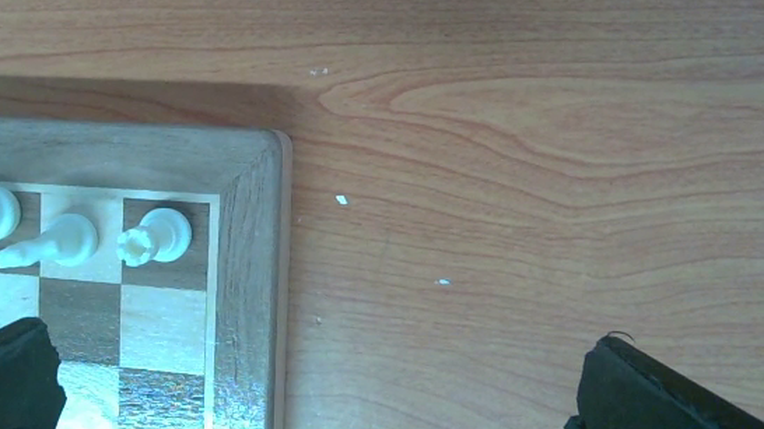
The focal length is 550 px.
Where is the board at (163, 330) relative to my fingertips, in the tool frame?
left 2.2 in, then down 2.4 in, then forward 2.9 in
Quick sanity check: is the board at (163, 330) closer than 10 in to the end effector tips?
yes
